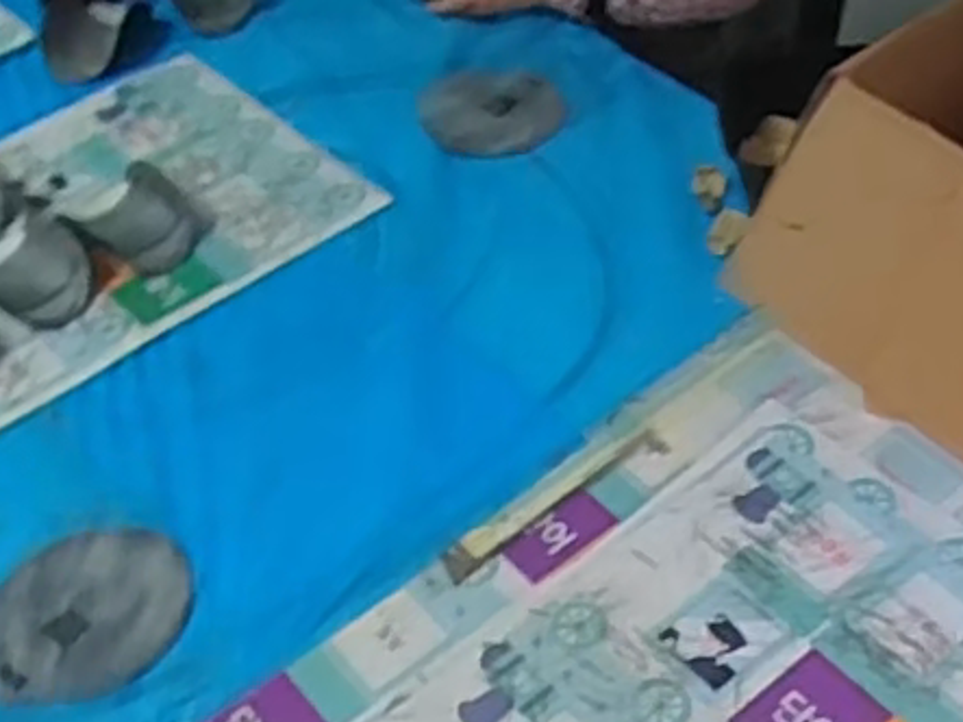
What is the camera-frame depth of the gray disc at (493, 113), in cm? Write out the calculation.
Edge pixels: (419, 113), (567, 113)
Real size across the view ≈ 15.8 cm
Size in pixels = 567 − 419 = 148 px
Focal length ≈ 1270 px
Distance from the camera = focal length × real size ÷ size in pixels = 1270 × 15.8 ÷ 148 = 135.6 cm
